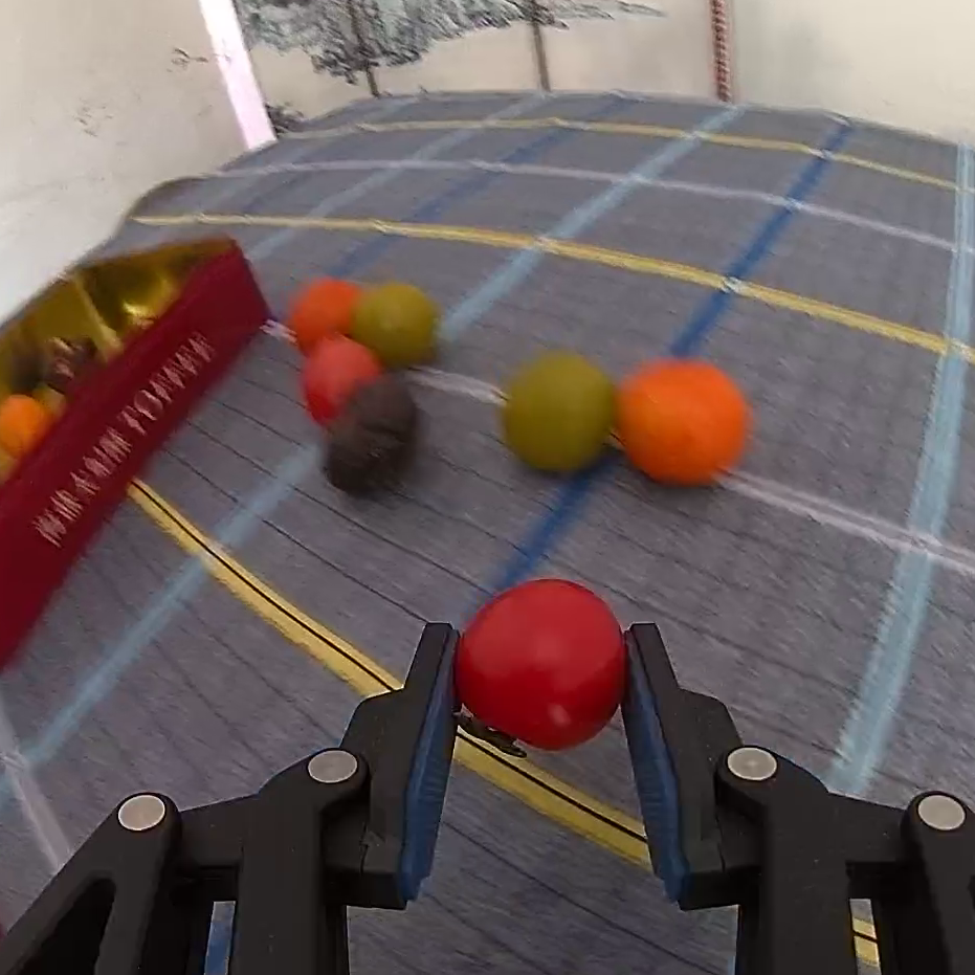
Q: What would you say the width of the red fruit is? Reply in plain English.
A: I'd put it at 1 inch.
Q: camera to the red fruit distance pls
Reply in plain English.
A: Somewhere near 4 inches.
